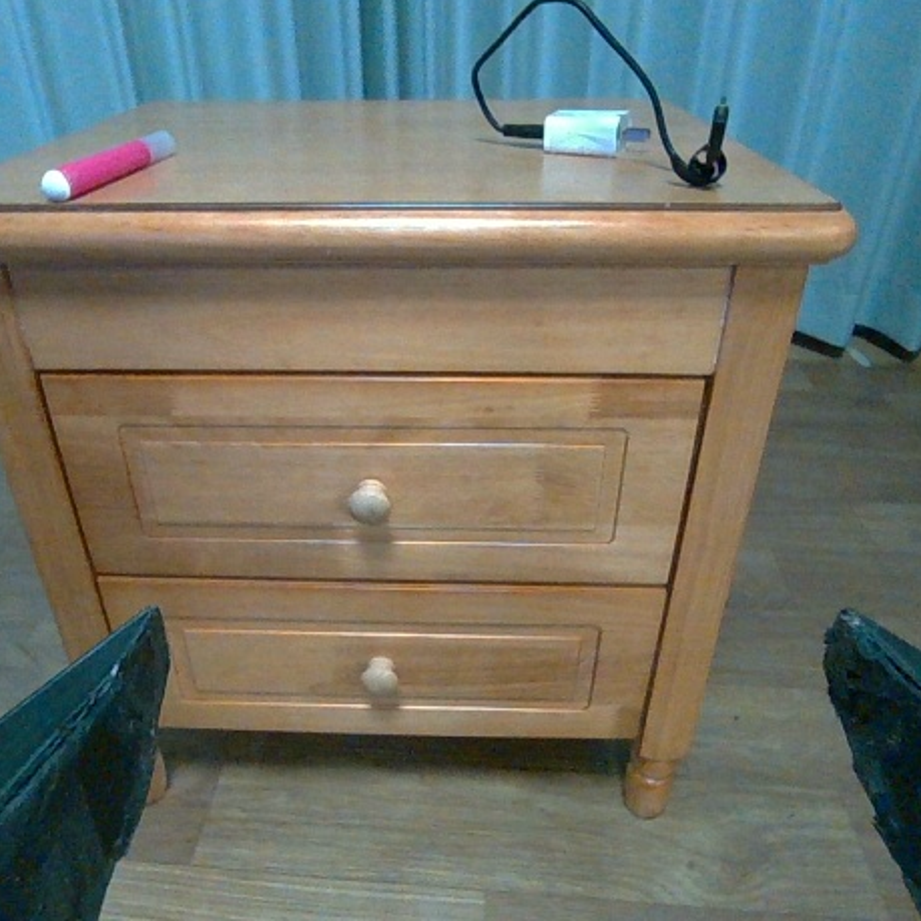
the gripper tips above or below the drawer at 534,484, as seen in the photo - below
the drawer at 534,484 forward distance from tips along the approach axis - 31.9 centimetres
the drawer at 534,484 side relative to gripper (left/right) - right
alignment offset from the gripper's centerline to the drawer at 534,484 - 6.0 centimetres right / 18.3 centimetres down
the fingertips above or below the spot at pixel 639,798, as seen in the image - above
